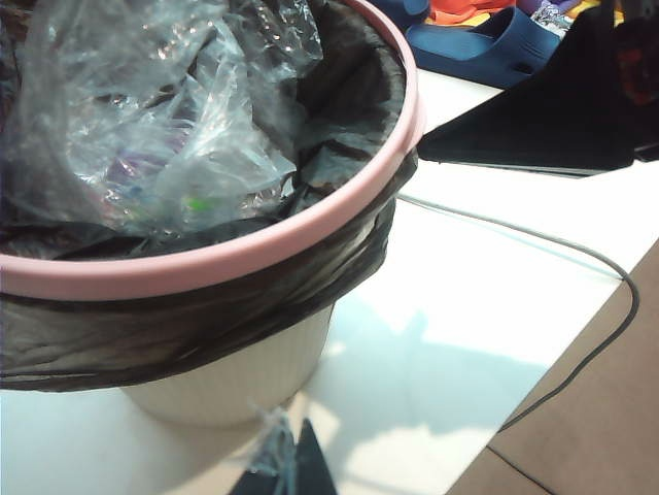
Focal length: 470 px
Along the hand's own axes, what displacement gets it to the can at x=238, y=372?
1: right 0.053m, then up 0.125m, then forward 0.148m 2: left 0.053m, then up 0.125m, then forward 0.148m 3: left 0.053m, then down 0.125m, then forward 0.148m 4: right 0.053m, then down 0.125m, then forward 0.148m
3
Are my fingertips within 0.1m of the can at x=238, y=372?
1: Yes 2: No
2
